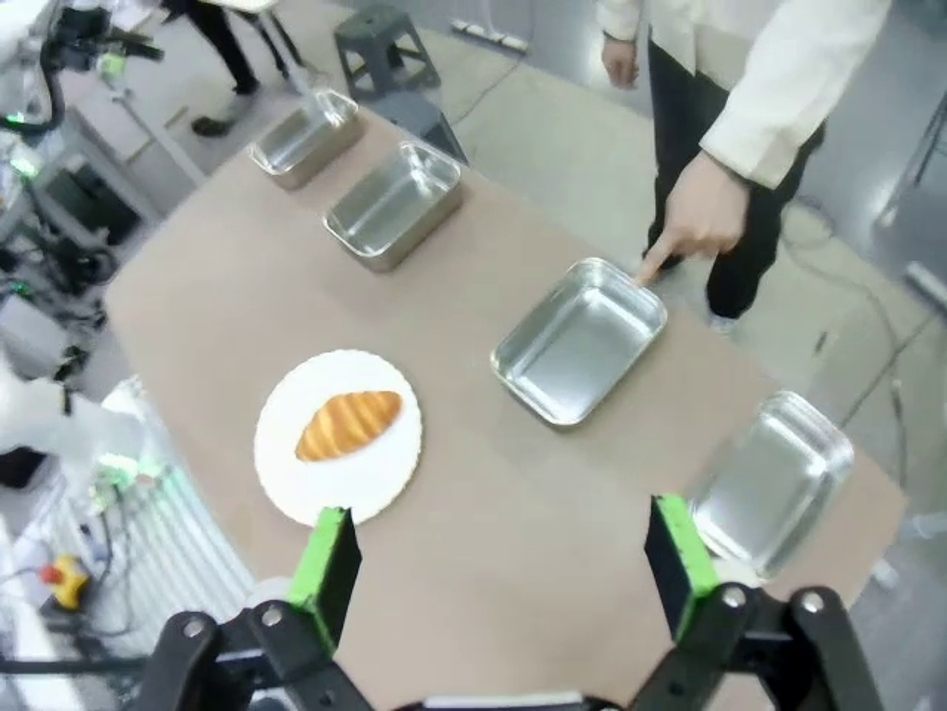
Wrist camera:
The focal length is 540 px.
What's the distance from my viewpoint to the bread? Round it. About 23 inches
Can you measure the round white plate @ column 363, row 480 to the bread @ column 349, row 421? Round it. About 3 inches
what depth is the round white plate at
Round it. About 24 inches
